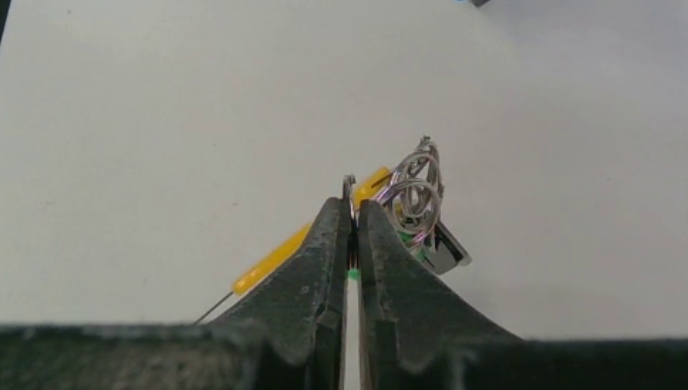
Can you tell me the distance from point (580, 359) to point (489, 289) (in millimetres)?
363

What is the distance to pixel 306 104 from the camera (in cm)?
38.7

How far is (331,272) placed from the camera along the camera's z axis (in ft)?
0.324

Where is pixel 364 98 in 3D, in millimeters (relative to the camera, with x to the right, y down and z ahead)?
(14, -64, 402)

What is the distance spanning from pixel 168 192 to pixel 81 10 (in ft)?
0.412

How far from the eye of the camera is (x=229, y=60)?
1.248ft

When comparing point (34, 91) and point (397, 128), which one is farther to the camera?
point (397, 128)

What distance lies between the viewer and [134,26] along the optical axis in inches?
14.44

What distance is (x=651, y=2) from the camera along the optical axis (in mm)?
542

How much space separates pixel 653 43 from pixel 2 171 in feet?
1.668

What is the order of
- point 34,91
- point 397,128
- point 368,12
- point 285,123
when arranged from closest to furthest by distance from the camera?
point 34,91, point 285,123, point 397,128, point 368,12

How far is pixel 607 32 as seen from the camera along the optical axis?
1.661 feet

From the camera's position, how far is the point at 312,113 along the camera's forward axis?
0.386m

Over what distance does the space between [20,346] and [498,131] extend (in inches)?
16.48

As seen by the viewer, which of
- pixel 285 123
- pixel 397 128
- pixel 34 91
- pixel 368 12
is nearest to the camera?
pixel 34 91

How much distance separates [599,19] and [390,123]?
0.791 feet

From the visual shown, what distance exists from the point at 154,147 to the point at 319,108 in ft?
0.342

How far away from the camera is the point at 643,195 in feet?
1.492

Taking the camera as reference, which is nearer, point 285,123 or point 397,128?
point 285,123

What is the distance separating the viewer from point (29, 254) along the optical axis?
1.011 feet

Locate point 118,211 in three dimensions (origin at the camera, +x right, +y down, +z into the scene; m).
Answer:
(-0.119, 0.008, 0.329)

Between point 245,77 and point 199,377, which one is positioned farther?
point 245,77

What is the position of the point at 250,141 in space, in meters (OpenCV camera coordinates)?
(-0.055, -0.032, 0.366)
